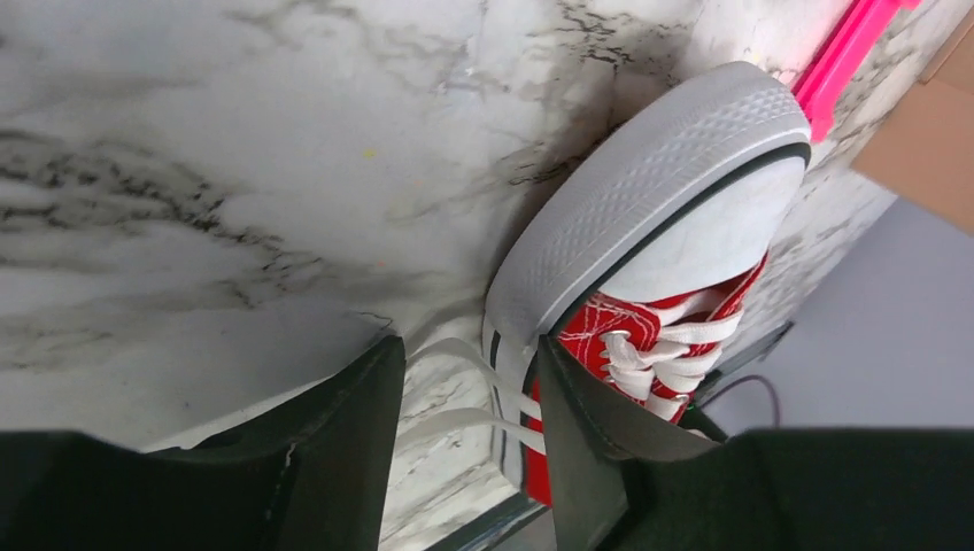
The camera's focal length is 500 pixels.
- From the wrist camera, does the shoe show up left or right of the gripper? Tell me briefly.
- That's right.
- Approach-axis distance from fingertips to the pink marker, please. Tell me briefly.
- Estimated 10.8 cm.
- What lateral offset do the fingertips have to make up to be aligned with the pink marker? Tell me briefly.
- Approximately 14.6 cm to the right.
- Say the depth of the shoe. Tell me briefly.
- Somewhere near 12.5 cm.
